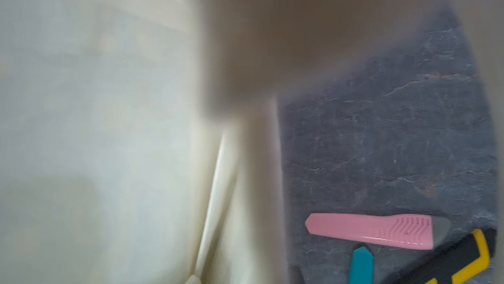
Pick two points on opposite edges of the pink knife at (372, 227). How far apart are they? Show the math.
Actual size ~ 15.8 cm
Edges: (306, 221), (446, 234)
Size in the image = sqrt((446 - 306)**2 + (234 - 221)**2) = 141 px
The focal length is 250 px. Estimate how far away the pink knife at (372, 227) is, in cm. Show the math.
Distance = focal length * actual size / size in the image = 250 * 15.8 / 141 = 28.0 cm
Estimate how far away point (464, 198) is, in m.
0.283
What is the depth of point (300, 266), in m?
0.308
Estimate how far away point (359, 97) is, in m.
0.362
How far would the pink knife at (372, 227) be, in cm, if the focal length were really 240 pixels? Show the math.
Distance = focal length * actual size / size in the image = 240 * 15.8 / 141 = 26.9 cm
